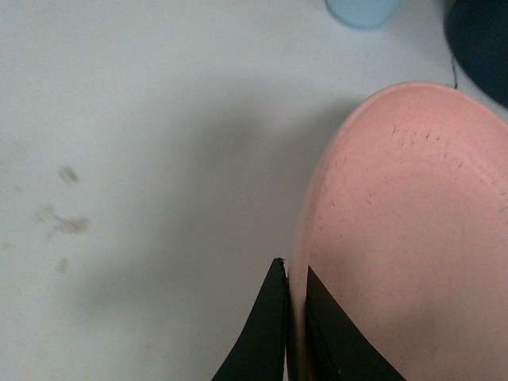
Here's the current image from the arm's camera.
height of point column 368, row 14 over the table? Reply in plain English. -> Measured up from the table, point column 368, row 14 is at 1.6 centimeters.
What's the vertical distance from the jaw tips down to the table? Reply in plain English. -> The fingertips are 7.7 centimeters off the table.
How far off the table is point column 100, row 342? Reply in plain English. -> Point column 100, row 342 is 0.0 centimeters above the table.
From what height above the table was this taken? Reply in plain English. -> The lens's height over the table is 17.6 centimeters.
